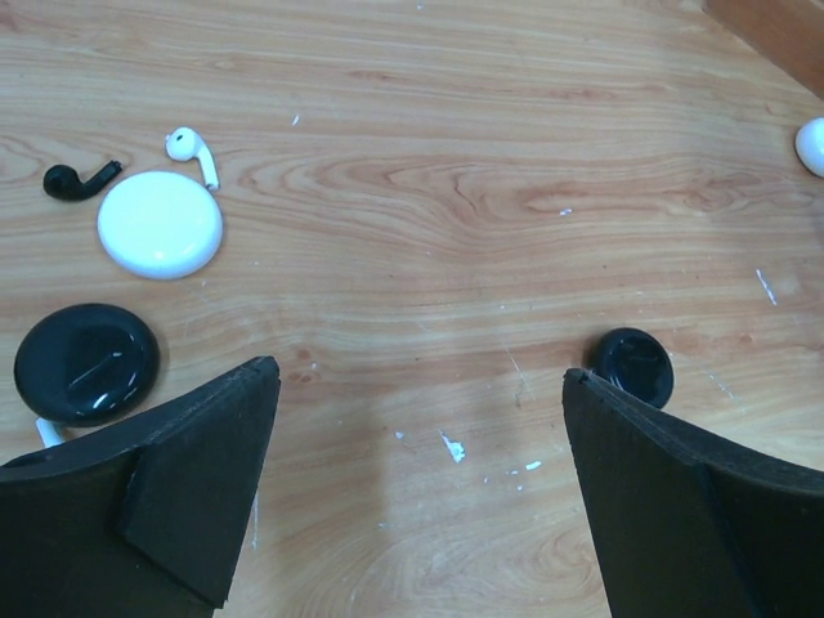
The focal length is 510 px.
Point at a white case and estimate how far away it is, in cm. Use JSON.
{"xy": [160, 225], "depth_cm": 21.4}
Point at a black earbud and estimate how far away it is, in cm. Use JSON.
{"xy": [75, 179], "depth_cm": 21.8}
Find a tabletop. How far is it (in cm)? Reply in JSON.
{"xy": [515, 116], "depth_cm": 31.8}
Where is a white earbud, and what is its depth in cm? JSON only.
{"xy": [191, 148], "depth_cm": 24.0}
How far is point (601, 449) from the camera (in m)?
0.117
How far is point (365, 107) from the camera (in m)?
0.287
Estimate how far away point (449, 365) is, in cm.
25.4
